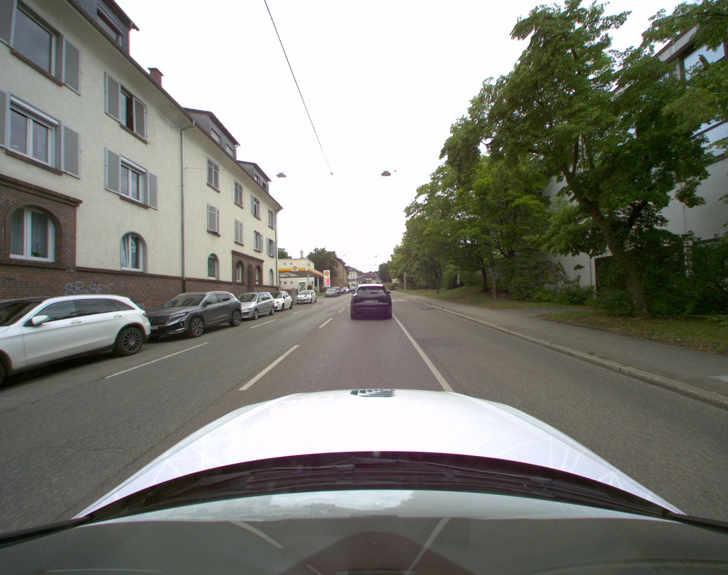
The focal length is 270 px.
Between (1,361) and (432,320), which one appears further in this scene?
(432,320)

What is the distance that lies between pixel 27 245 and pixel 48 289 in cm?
142

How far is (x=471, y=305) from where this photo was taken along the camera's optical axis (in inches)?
683

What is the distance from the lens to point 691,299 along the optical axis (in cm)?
769

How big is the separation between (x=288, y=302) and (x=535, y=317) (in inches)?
662

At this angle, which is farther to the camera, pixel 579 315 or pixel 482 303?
pixel 482 303

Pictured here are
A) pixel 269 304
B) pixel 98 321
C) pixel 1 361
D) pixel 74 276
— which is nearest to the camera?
pixel 1 361

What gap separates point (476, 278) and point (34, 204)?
90.2ft

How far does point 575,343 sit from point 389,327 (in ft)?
18.1

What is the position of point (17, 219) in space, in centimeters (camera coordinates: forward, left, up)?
(834, 1077, 201)

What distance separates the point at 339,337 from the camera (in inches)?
321

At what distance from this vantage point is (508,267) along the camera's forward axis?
55.2 feet

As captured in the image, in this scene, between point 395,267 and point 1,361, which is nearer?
point 1,361

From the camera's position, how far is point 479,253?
18864 millimetres

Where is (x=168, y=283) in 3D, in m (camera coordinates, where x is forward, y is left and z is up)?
(14.14, 10.39, 0.12)

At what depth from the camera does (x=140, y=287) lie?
1241cm

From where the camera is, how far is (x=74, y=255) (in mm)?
9695

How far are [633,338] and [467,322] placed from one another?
5.13 metres

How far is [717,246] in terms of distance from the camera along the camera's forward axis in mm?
7658

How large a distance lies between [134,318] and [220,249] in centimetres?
1300

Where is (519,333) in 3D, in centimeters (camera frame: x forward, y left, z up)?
(784, -432, -136)

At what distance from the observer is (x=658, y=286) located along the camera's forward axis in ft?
27.2

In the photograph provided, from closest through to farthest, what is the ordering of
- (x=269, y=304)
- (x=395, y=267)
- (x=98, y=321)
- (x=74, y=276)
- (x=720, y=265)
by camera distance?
(x=98, y=321) → (x=720, y=265) → (x=74, y=276) → (x=269, y=304) → (x=395, y=267)
